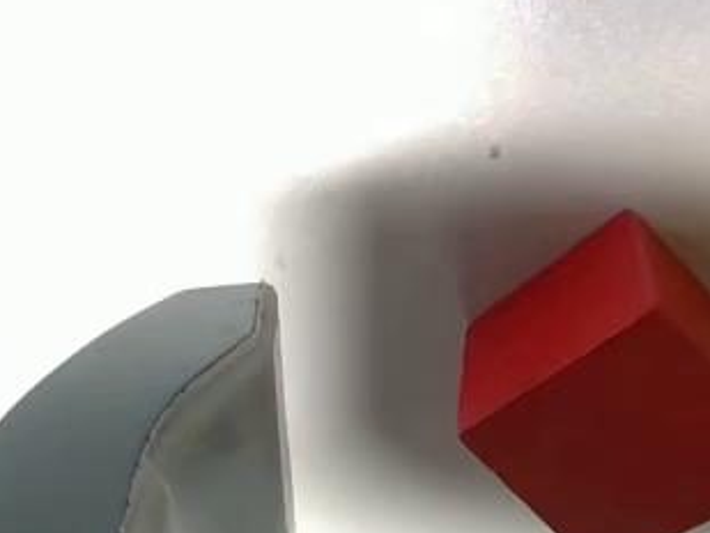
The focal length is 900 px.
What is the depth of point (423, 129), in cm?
16.7
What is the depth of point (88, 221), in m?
0.195
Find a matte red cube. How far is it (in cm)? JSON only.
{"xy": [623, 407], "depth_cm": 14.4}
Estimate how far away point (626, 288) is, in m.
0.146
